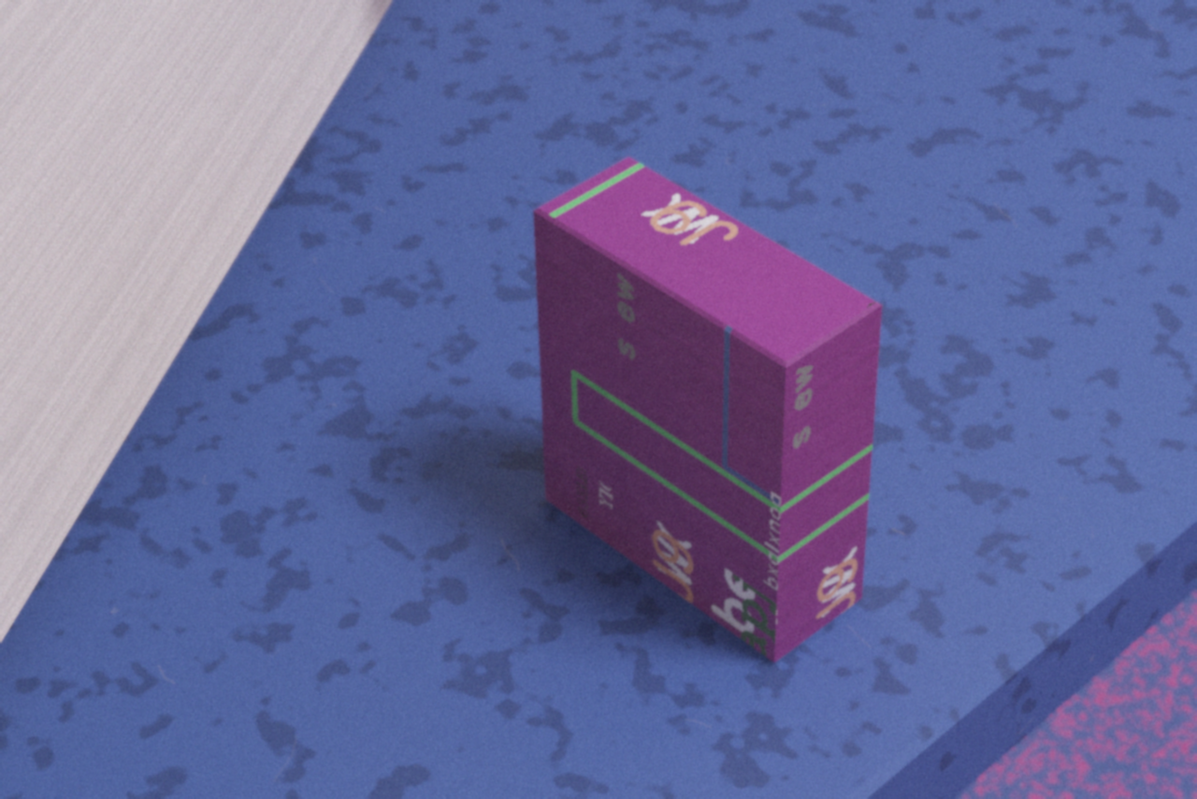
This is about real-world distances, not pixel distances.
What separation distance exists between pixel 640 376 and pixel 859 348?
0.159 ft

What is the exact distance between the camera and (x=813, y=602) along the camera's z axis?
0.524 meters

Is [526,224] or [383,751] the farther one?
[526,224]

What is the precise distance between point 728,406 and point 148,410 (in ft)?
0.538

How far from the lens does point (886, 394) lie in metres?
0.591

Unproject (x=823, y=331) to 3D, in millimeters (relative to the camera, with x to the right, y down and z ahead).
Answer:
(43, -13, 480)

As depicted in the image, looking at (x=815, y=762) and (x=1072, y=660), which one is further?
(x=1072, y=660)

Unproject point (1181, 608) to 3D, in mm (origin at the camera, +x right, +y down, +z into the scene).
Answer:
(392, 141, 1694)

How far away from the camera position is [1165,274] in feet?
2.047

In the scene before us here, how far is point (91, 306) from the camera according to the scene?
37.6cm

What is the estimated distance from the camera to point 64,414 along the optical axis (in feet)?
1.223

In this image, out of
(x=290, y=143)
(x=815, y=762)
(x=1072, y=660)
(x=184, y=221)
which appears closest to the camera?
(x=184, y=221)

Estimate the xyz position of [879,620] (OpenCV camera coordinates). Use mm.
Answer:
(60, 47, 535)

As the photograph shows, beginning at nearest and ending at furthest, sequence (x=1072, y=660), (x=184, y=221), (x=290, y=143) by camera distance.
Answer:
(x=184, y=221), (x=290, y=143), (x=1072, y=660)

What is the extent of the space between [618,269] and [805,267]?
1.46 inches

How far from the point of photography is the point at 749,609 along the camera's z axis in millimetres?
522

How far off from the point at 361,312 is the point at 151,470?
72 mm

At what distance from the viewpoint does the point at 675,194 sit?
515 millimetres

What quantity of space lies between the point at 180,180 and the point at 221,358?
206 mm

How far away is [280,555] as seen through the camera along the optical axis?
0.553m

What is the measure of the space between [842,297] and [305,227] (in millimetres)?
201

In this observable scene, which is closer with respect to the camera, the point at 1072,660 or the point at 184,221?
the point at 184,221

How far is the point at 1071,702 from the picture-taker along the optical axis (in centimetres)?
163.2
